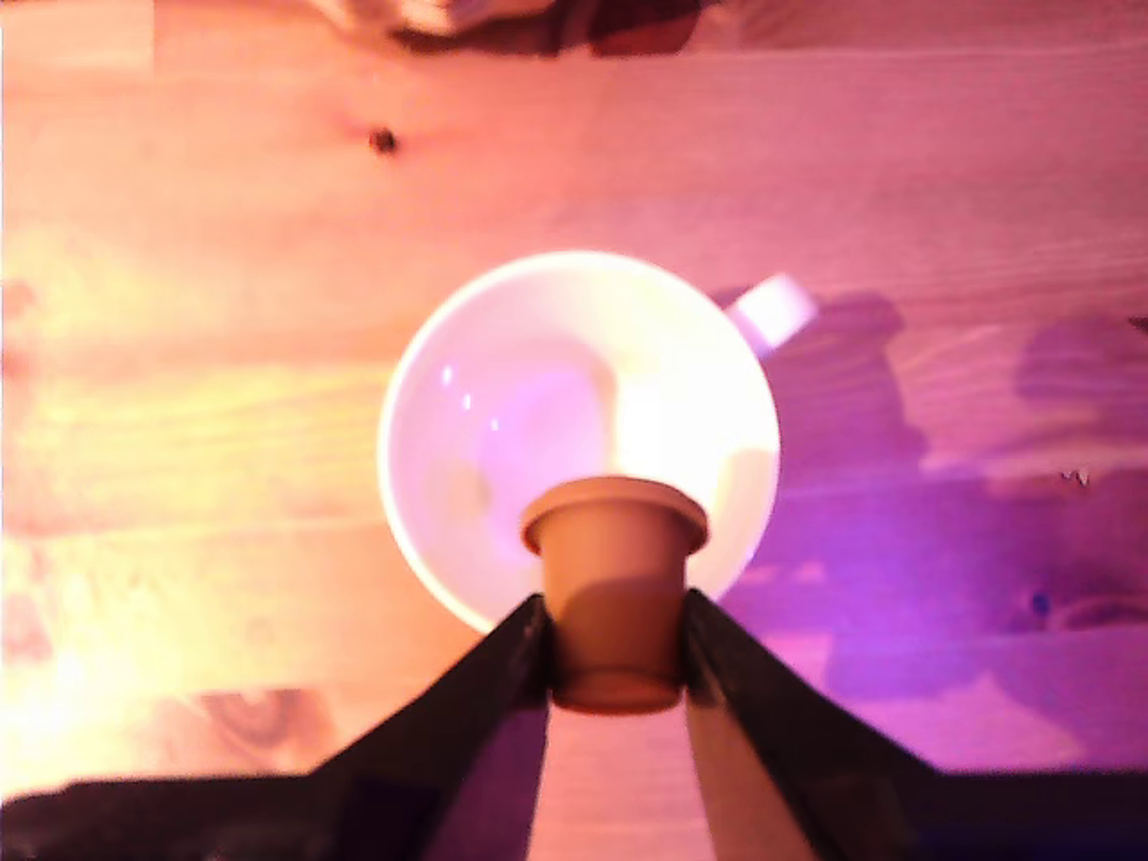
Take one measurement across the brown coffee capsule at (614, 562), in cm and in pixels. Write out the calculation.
Actual size ≈ 3.3 cm
Endpoints: (614, 476), (614, 713)
Size in pixels = 713 - 476 = 237 px
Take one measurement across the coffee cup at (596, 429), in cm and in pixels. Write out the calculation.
Actual size ≈ 8.1 cm
Endpoints: (379, 463), (771, 403)
Size in pixels = √((771 - 379)² + (463 - 403)²) = 397 px
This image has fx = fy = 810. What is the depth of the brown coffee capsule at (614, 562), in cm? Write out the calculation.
Distance from the camera = focal length · actual size / size in pixels = 810 · 3.3 / 237 = 11.3 cm
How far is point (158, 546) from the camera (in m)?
0.240
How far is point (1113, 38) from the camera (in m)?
0.268
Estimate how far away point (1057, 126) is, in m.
0.263
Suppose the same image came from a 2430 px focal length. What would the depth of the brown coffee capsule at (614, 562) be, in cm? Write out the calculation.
Distance from the camera = focal length · actual size / size in pixels = 2430 · 3.3 / 237 = 33.8 cm
